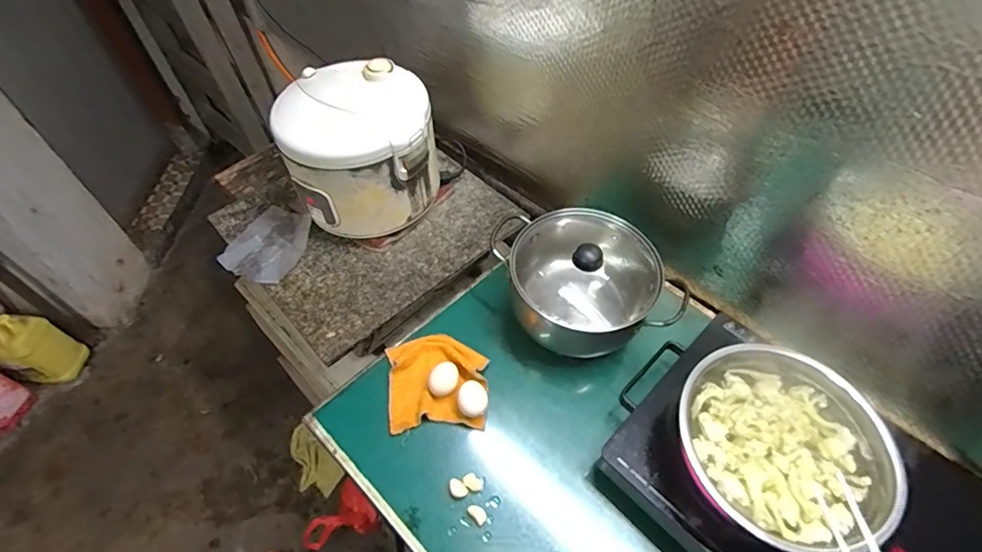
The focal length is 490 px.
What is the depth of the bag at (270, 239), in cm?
91.9
